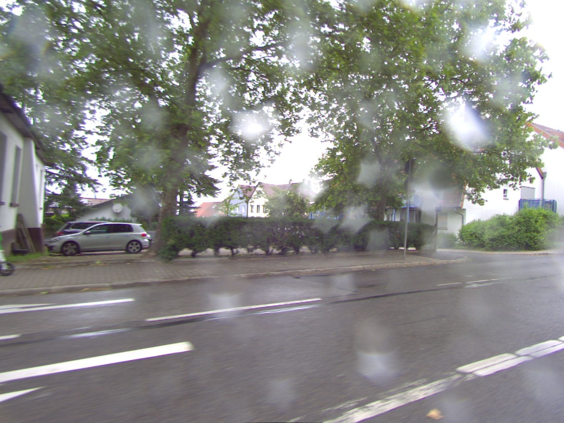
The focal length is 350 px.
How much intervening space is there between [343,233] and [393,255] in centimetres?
227

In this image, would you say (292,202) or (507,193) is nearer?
(292,202)

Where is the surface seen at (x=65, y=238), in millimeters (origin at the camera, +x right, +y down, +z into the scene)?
(-9377, 1128, 15047)

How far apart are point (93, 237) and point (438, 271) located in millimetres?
14147

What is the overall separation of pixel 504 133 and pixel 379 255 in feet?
26.0

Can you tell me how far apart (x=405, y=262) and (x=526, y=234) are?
12943 mm

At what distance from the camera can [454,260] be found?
40.6ft

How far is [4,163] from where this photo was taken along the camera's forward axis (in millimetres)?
13594

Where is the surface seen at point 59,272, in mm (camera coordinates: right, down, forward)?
(-5240, 1379, 8190)

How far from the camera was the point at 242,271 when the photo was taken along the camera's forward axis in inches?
356

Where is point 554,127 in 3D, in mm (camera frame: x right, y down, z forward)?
(29567, -8762, 37499)

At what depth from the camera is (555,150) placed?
32587mm

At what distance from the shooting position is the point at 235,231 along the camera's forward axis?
11.4 meters

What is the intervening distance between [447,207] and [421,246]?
48.6 ft

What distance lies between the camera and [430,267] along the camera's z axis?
414 inches

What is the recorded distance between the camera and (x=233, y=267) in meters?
9.51

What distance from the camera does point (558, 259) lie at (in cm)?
1337

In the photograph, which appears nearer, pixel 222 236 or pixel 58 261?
pixel 58 261

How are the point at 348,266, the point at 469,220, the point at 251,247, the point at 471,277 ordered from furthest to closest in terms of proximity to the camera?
the point at 469,220 > the point at 251,247 > the point at 348,266 > the point at 471,277

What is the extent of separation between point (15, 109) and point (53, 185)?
80.3 ft

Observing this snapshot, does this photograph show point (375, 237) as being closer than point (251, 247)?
No

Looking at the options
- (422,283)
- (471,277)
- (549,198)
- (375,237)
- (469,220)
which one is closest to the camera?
(422,283)

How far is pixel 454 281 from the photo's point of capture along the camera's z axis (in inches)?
318
